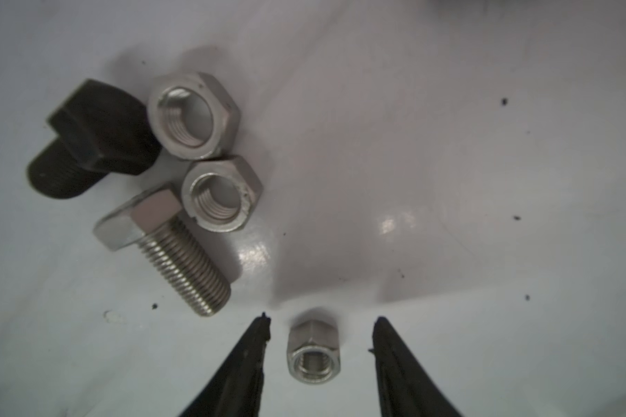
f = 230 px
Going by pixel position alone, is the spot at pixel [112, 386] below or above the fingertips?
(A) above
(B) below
B
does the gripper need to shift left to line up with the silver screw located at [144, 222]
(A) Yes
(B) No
A
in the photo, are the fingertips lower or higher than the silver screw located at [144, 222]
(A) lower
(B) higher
A
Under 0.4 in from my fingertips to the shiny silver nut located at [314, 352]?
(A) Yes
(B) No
B
